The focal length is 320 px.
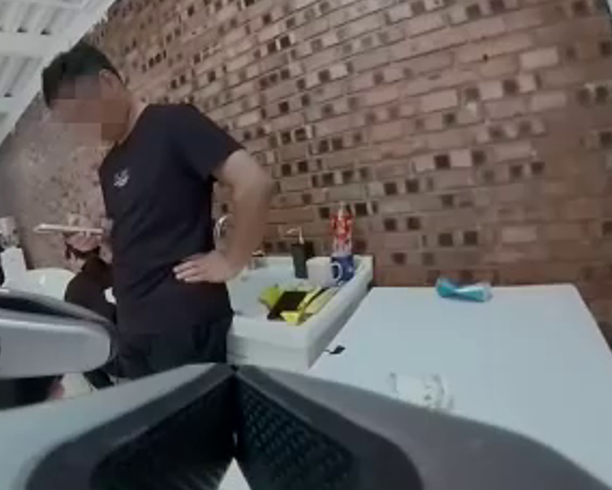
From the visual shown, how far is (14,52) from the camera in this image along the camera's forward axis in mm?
1859

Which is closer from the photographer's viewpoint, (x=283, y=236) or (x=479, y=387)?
(x=479, y=387)

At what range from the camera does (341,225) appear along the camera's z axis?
1.08m

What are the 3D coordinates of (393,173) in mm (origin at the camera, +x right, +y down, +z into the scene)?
(294, -230, 1074)

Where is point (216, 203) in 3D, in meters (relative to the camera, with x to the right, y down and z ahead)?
(-0.419, -0.190, 1.489)

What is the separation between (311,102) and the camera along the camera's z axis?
1130 mm

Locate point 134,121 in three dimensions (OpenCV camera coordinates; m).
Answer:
(-0.465, -0.334, 0.769)

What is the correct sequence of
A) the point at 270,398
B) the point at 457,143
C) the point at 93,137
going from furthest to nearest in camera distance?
the point at 457,143
the point at 93,137
the point at 270,398

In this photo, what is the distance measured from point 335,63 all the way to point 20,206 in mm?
4541

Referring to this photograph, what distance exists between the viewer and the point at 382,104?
1.02 metres

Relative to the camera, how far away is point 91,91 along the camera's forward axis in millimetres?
653

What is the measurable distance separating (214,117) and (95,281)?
37.50 inches

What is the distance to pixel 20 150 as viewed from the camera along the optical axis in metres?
2.91

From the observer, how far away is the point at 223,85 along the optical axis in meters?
1.28

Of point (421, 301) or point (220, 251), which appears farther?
point (421, 301)

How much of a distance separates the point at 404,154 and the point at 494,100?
0.32 m

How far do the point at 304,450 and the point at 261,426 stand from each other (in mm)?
20

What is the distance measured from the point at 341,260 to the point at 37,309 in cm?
98.8

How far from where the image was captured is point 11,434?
4.9cm

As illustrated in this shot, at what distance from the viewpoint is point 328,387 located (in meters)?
0.10

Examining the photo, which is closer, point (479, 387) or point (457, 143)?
point (479, 387)

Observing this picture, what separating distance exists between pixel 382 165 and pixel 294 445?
3.543 feet

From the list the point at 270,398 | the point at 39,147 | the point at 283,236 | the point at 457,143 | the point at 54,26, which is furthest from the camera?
the point at 39,147
